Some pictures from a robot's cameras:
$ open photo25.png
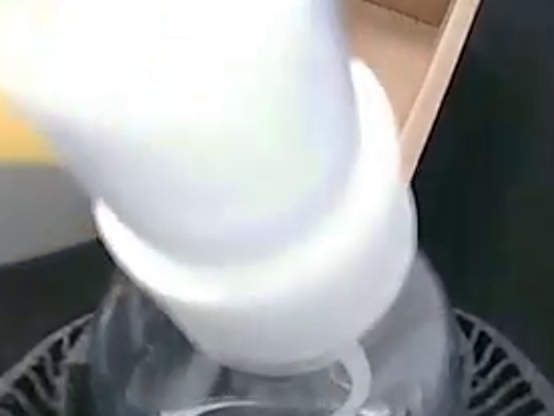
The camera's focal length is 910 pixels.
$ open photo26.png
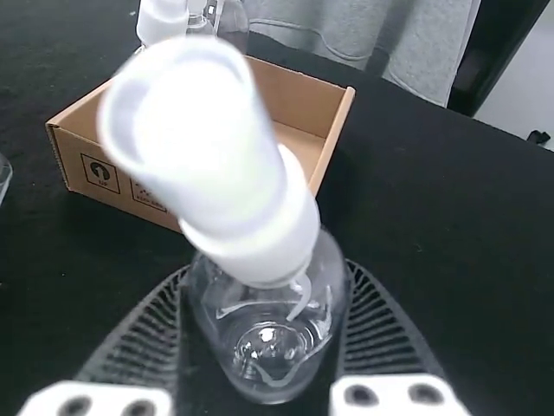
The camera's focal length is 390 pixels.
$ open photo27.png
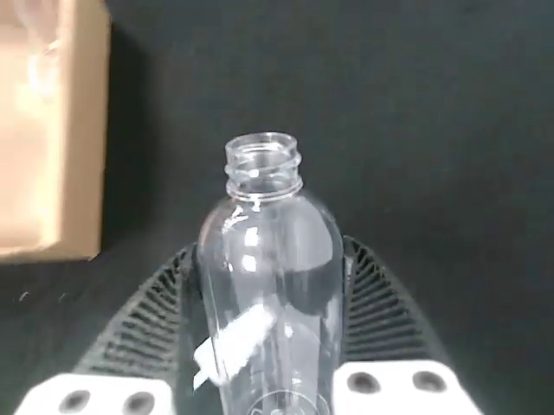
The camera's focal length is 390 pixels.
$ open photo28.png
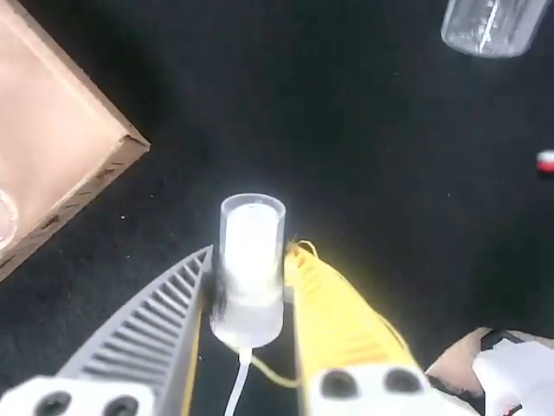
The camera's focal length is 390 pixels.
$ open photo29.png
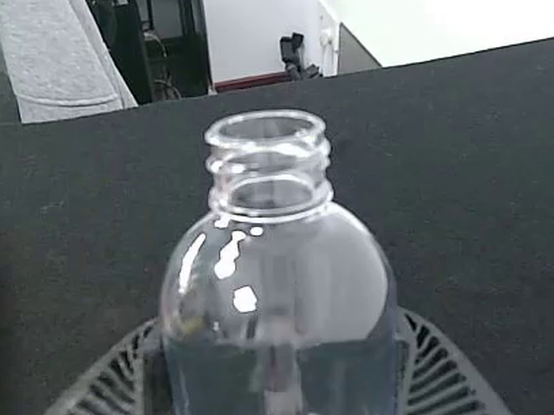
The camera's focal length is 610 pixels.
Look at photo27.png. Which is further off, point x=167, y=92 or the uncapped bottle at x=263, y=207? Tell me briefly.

I think point x=167, y=92.

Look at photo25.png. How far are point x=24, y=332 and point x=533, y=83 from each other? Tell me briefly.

The distance is about 7.5 in.

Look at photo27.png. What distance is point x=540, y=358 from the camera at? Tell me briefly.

8.6 in or so.

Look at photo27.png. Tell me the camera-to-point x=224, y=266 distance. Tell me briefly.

Roughly 4.6 in from the viewpoint.

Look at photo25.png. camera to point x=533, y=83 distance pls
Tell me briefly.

It's roughly 12.4 in from the lens.

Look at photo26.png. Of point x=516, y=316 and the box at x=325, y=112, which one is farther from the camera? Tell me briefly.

The box at x=325, y=112 is the farther one.

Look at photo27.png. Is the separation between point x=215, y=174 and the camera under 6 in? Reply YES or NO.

NO

